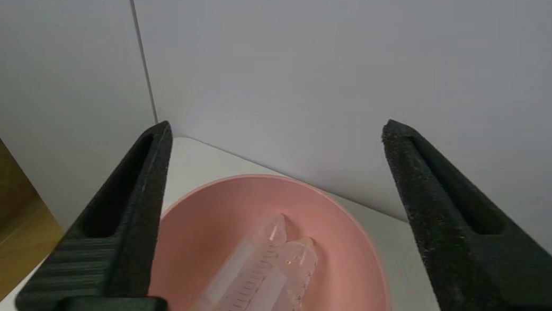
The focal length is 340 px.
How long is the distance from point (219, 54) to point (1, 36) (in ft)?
0.99

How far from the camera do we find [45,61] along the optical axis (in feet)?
1.25

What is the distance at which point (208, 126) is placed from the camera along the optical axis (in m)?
0.35

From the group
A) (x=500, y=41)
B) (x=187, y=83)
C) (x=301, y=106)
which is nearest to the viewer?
(x=500, y=41)

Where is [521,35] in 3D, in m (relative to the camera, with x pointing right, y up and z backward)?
(0.138, 0.067, -0.199)

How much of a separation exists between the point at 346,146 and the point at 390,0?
0.13 m

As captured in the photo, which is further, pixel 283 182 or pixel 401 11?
pixel 283 182

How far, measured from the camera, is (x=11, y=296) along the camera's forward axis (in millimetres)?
257

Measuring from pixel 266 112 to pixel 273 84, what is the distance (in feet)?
0.11

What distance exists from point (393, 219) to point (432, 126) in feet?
0.37

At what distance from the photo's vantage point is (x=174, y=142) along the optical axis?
1.250ft

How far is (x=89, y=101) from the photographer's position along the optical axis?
15.88 inches

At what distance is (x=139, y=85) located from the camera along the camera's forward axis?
1.141 feet

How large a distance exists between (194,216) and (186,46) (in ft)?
0.48

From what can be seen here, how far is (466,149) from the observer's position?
0.26 metres

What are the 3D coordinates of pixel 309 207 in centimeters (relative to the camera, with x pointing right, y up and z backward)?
(2.4, -3.9, -26.1)

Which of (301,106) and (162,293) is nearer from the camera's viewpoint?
(162,293)

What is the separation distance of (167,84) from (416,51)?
225 mm

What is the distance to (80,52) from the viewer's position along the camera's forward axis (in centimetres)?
34.7

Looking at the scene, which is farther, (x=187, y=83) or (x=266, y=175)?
(x=187, y=83)

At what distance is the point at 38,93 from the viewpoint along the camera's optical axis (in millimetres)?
436

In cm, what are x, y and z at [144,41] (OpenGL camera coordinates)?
(-12.1, 10.5, -30.3)

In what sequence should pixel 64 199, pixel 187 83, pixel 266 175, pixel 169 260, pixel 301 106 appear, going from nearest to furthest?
pixel 169 260 → pixel 266 175 → pixel 301 106 → pixel 187 83 → pixel 64 199
